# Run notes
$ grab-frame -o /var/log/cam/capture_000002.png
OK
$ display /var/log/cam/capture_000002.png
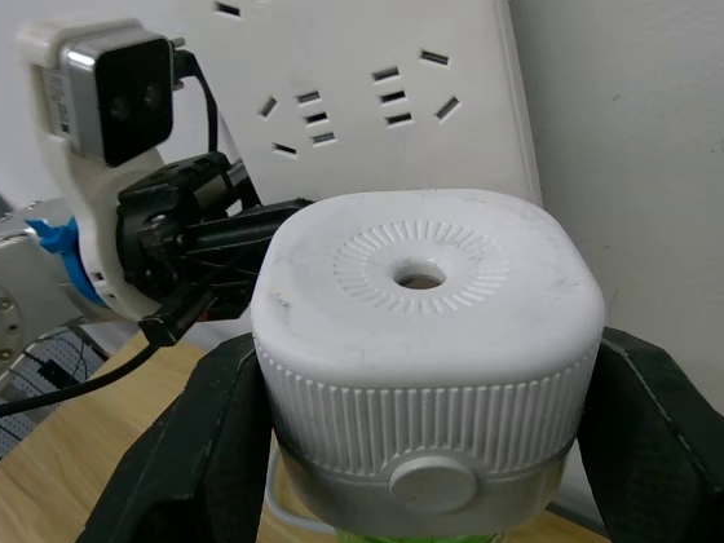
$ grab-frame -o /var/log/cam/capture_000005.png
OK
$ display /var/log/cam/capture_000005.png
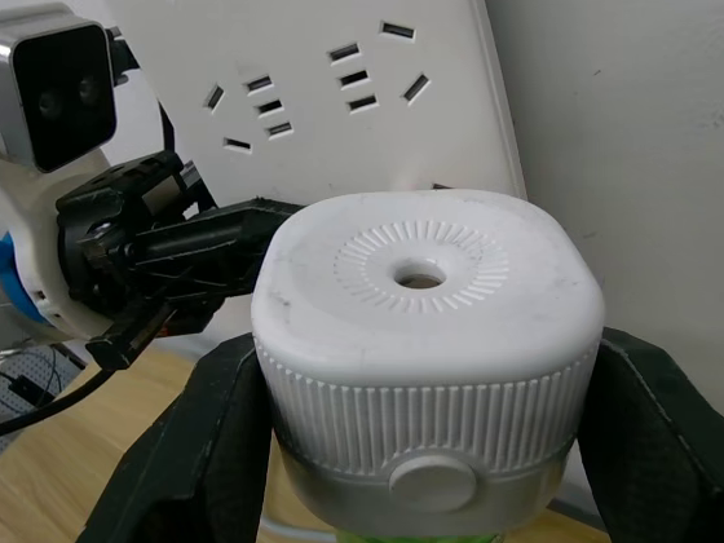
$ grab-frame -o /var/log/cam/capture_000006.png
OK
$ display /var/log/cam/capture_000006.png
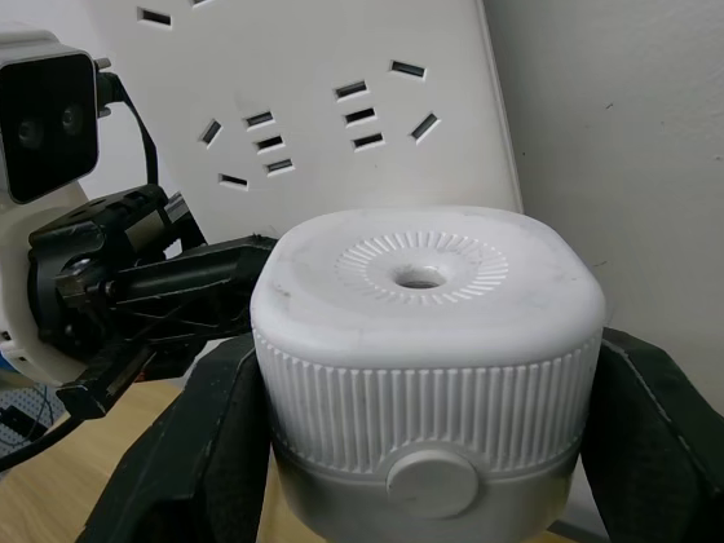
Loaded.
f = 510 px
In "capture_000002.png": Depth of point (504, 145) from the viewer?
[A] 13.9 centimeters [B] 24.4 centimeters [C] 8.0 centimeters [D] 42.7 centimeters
A
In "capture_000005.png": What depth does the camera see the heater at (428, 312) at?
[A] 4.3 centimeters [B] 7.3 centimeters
B
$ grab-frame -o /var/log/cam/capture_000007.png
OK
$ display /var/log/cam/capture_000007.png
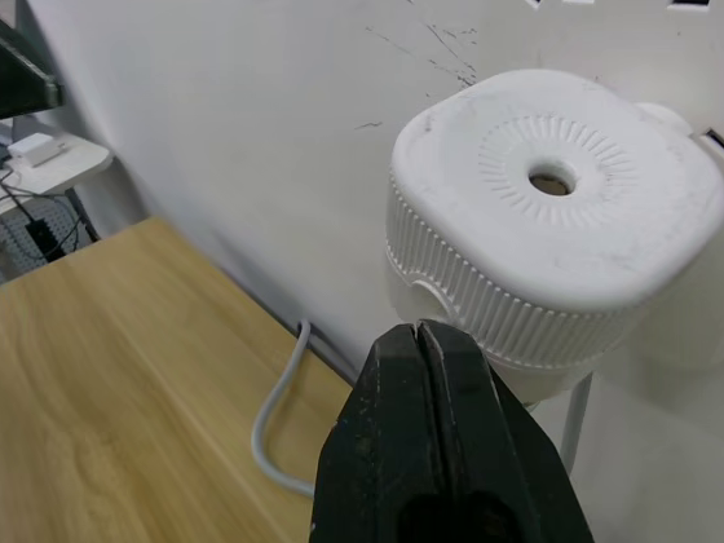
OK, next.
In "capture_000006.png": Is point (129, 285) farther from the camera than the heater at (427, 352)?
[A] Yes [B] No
A
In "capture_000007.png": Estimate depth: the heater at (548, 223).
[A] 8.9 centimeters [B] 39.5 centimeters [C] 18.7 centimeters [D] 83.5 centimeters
A
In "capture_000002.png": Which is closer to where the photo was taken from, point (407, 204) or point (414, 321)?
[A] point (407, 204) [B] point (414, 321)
B
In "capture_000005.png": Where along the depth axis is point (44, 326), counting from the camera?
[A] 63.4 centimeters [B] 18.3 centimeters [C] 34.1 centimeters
B
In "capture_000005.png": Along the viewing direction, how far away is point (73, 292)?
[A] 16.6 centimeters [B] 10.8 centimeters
A
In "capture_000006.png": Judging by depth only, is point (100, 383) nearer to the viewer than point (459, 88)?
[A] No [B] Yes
A
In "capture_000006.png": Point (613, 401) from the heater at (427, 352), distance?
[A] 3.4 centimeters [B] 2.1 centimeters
A
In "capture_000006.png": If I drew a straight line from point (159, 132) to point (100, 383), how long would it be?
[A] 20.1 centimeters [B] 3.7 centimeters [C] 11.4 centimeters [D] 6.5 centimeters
D
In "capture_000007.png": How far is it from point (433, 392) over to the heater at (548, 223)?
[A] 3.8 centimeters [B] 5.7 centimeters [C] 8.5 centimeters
A
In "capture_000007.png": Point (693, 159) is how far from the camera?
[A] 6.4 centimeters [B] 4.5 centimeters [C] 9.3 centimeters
C
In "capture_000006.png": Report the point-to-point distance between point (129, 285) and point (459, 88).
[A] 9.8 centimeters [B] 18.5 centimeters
A
